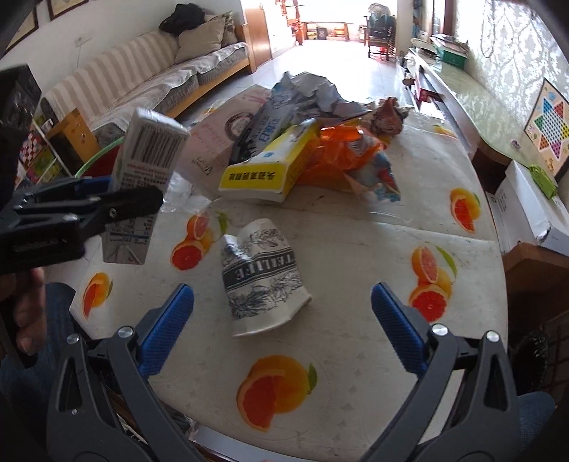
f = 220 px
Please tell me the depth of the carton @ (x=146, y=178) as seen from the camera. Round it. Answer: Looks like 4 in.
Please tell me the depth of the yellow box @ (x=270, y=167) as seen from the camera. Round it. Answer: Looks like 7 in.
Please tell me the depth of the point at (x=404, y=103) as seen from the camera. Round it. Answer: Looks like 50 in.
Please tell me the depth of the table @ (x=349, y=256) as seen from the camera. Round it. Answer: Looks like 8 in.
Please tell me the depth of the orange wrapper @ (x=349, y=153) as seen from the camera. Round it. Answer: Looks like 7 in.
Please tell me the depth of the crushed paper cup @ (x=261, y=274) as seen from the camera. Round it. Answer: Looks like 6 in.
